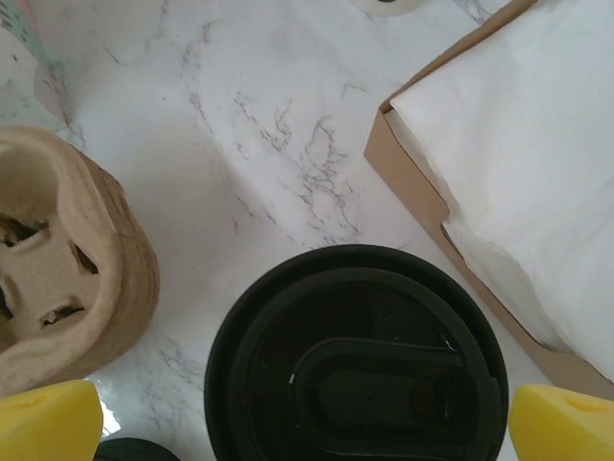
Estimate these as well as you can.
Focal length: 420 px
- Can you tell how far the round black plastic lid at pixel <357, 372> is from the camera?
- 11.8 centimetres
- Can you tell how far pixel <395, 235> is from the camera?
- 24.6 centimetres
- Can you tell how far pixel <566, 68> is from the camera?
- 21.8 centimetres
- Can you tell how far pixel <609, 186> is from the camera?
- 20.6 centimetres
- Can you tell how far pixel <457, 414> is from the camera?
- 11.3 centimetres
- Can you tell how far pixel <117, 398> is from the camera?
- 22.8 centimetres
